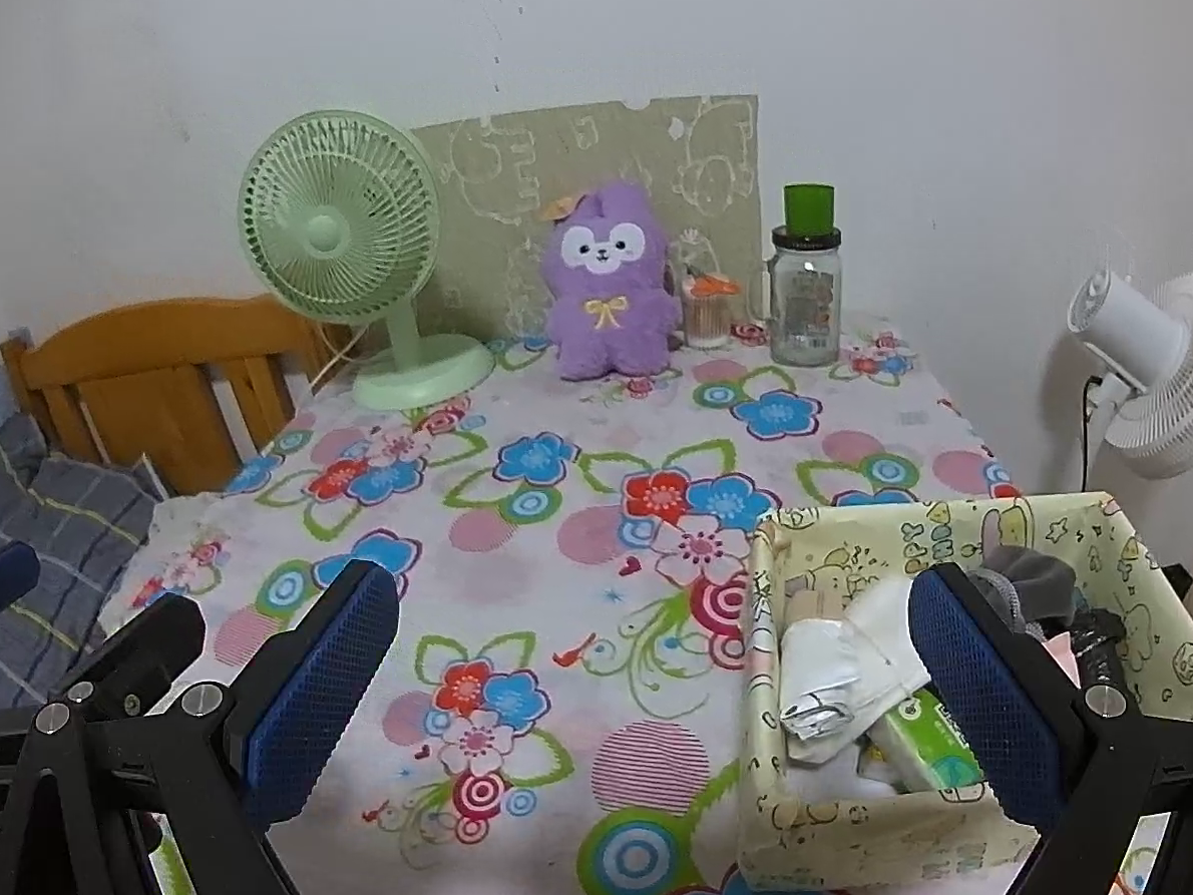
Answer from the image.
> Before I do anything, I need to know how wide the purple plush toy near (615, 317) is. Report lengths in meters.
~0.125m
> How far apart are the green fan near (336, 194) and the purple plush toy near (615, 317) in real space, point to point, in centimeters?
~30.3cm
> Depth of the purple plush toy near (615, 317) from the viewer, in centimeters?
~63.0cm
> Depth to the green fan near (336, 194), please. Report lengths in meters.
~0.483m
